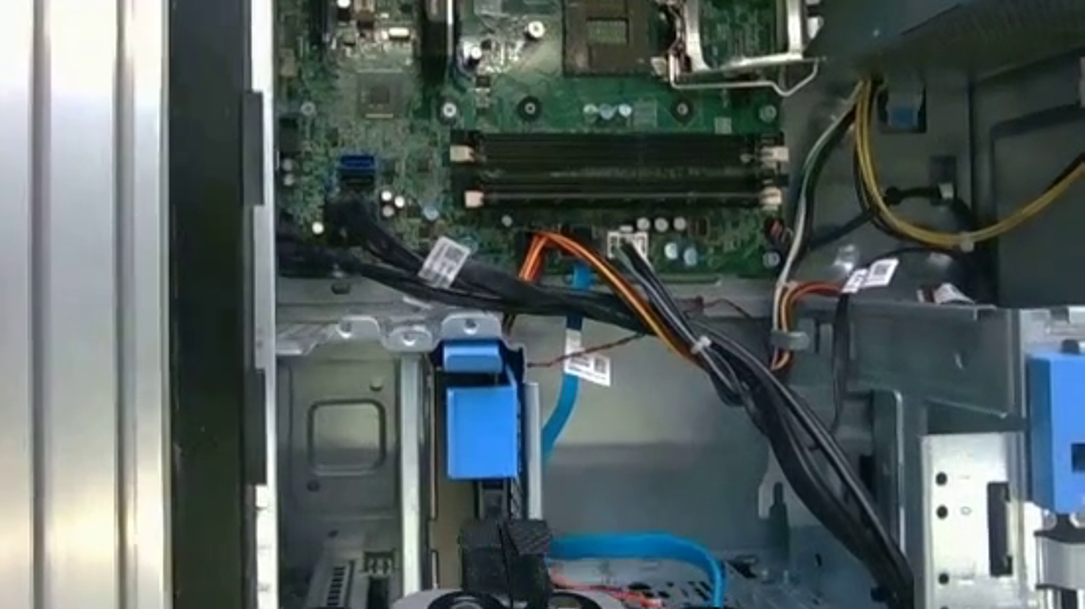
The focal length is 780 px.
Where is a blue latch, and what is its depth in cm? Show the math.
Position in the image: (484, 411)
Opposite edges: (479, 340), (485, 477)
Size in pixels = √((485 - 479)² + (477 - 340)²) = 137 px
True size ≈ 4.0 cm
Distance from the camera = focal length · true size / size in pixels = 780 · 4.0 / 137 = 22.8 cm
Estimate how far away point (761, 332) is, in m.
0.38
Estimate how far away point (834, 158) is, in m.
0.39
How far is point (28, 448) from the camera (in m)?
0.37
